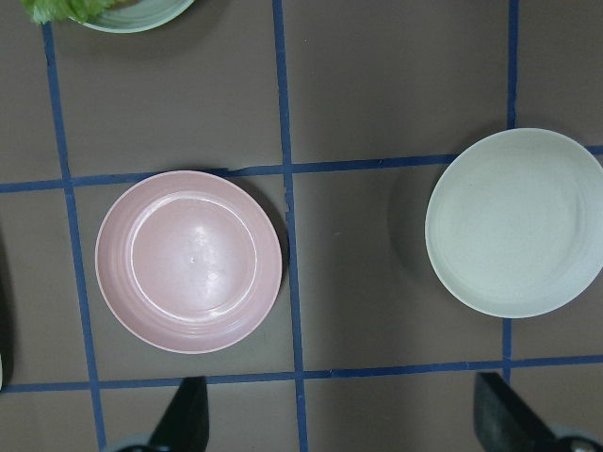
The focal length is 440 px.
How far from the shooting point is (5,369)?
51.3 centimetres

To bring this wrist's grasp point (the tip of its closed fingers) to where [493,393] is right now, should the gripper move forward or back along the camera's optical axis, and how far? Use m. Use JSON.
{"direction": "back", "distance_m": 0.028}

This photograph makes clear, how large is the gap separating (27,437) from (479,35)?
69.3 centimetres

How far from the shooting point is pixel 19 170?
47.8 cm

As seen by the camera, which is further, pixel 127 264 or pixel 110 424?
pixel 110 424

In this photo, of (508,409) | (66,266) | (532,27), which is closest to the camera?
(508,409)

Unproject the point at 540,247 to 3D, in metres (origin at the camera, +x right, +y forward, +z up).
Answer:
(0.260, 0.480, -0.021)

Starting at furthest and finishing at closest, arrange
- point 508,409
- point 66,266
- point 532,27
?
point 66,266
point 532,27
point 508,409

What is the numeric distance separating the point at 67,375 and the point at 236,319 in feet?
0.702

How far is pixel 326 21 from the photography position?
453mm

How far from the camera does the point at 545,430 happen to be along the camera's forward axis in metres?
0.114

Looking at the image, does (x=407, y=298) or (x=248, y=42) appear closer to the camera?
(x=248, y=42)

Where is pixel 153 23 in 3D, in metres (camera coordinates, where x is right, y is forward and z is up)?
(-0.150, 0.435, 0.204)

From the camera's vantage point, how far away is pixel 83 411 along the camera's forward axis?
52.1cm

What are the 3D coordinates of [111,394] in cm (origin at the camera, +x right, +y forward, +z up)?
(-22.8, 51.8, -19.7)

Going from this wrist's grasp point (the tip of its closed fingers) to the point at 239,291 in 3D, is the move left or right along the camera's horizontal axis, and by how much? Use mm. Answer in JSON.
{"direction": "left", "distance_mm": 85}

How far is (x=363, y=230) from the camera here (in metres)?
0.486

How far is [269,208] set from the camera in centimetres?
48.4

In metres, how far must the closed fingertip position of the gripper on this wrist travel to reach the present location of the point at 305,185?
0.335

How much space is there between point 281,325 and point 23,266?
301mm

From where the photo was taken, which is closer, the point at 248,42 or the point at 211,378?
the point at 248,42

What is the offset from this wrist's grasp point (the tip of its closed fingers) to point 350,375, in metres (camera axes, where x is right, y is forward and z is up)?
(0.042, 0.351, -0.115)

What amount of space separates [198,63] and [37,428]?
1.545 feet

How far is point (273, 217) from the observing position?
1.593 ft

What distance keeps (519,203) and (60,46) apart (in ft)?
1.694

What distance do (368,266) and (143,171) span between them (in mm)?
270

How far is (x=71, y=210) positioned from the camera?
0.485m
